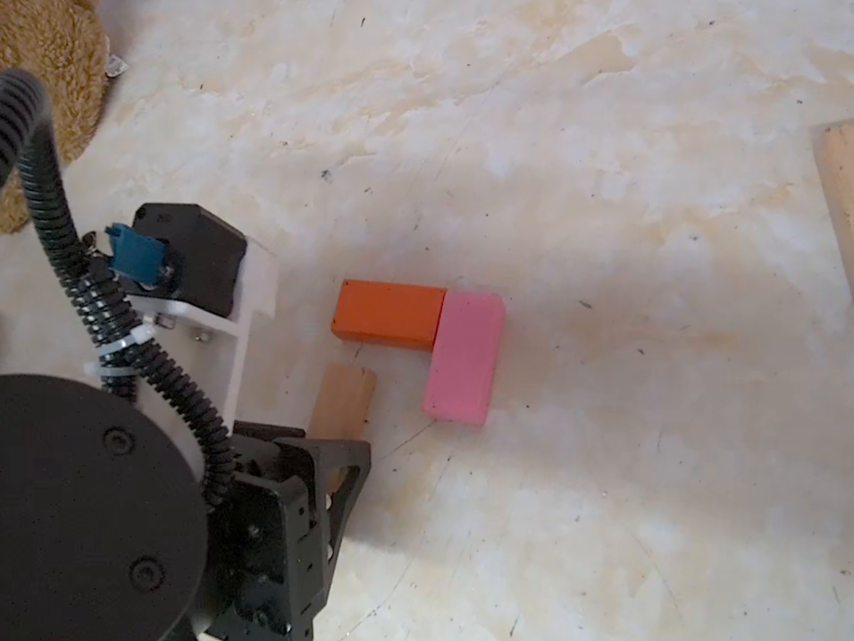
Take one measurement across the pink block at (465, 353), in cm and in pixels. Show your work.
True size ≈ 6.1 cm
Opposite edges: (453, 421), (476, 293)
Size in pixels = √((476 − 453)² + (421 − 293)²) = 130 px
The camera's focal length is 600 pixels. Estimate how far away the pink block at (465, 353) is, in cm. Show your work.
Distance from the camera = focal length × true size ÷ size in pixels = 600 × 6.1 ÷ 130 = 28.2 cm
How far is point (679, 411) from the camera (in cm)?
26.7
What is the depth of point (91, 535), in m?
0.11
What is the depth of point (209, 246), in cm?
20.8
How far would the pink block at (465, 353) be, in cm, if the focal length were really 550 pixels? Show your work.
Distance from the camera = focal length × true size ÷ size in pixels = 550 × 6.1 ÷ 130 = 25.8 cm
